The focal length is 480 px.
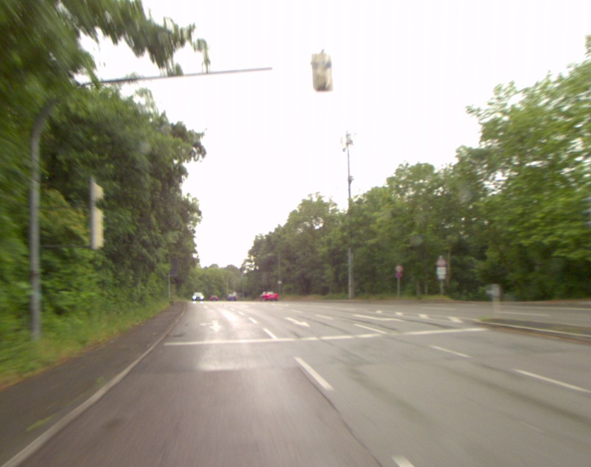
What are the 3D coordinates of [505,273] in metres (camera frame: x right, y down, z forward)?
(17.11, 3.57, 42.30)

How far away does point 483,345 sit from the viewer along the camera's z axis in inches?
400

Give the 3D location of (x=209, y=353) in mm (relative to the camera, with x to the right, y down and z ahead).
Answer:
(-2173, 2945, 11197)

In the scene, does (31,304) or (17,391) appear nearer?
(17,391)

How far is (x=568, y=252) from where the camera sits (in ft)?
102

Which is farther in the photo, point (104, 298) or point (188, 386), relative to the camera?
point (104, 298)

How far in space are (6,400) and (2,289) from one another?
3.54 metres

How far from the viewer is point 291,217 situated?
76292 millimetres

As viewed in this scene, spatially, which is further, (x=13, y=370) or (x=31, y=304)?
(x=31, y=304)

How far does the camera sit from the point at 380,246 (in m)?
47.1

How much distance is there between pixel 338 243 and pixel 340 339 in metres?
43.5

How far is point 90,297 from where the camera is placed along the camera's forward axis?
39.5ft

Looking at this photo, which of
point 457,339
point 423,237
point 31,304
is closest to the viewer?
point 31,304

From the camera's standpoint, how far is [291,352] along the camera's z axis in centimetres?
964

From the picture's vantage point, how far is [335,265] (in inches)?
2201

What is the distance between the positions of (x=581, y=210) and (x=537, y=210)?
21.4 ft

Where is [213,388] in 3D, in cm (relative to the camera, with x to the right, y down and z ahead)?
(-137, 252, 741)

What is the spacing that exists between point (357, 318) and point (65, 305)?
30.8ft

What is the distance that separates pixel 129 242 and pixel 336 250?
37.6 m

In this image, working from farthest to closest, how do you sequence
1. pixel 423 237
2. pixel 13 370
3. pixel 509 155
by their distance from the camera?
pixel 423 237
pixel 509 155
pixel 13 370

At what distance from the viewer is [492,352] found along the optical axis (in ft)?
30.7

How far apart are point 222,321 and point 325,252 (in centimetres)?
3625

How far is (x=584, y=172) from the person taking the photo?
102 feet
